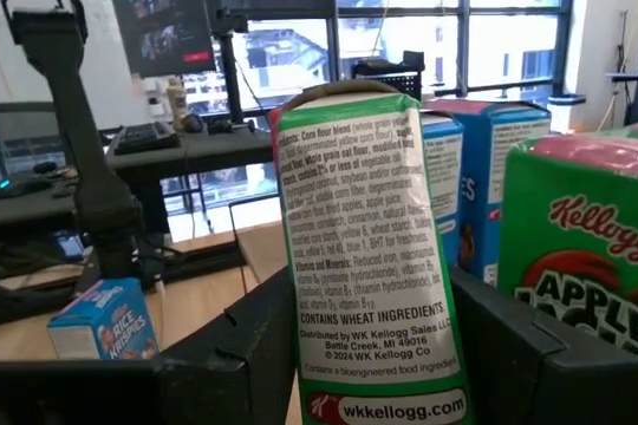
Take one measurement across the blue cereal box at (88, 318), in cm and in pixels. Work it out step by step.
Physical span ≈ 8.6 cm
Endpoints: (52, 318), (149, 318)
Span in the image = 149 - 52 = 97 px
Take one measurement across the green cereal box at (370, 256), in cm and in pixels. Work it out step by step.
Physical span ≈ 3.4 cm
Endpoints: (288, 266), (441, 248)
Span in the image = sqrt((441 - 288)^2 + (266 - 248)^2) = 154 px
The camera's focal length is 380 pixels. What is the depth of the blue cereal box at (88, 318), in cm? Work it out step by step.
Depth = focal length * physical span / span in the image = 380 * 8.6 / 97 = 33.7 cm
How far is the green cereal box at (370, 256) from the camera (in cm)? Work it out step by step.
Depth = focal length * physical span / span in the image = 380 * 3.4 / 154 = 8.4 cm
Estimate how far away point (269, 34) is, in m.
3.385
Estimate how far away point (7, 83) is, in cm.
249.3
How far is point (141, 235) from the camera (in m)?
0.613
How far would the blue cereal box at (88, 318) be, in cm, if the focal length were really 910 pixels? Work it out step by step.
Depth = focal length * physical span / span in the image = 910 * 8.6 / 97 = 80.7 cm
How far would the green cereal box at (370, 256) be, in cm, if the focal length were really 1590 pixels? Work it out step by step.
Depth = focal length * physical span / span in the image = 1590 * 3.4 / 154 = 35.1 cm
